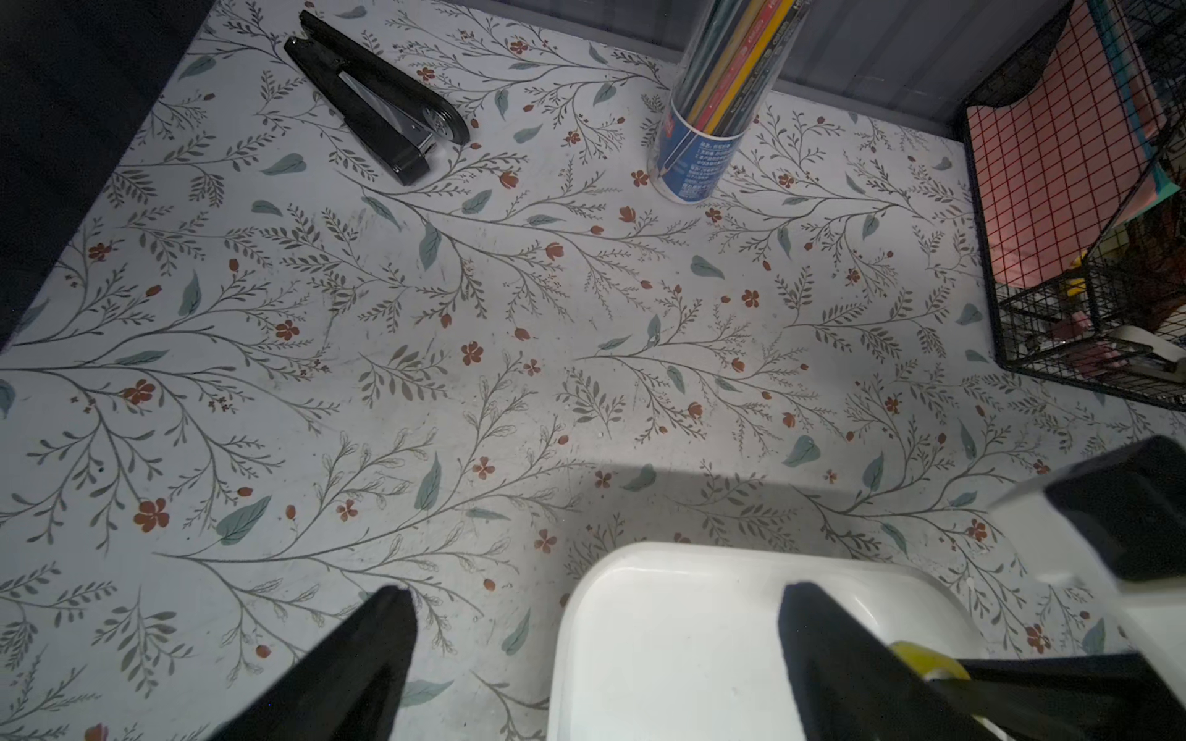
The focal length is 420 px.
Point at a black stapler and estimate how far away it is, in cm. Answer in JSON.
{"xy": [393, 112], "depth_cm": 33.3}
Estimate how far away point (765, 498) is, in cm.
30.9
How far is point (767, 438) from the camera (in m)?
0.32
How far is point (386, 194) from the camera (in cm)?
33.8
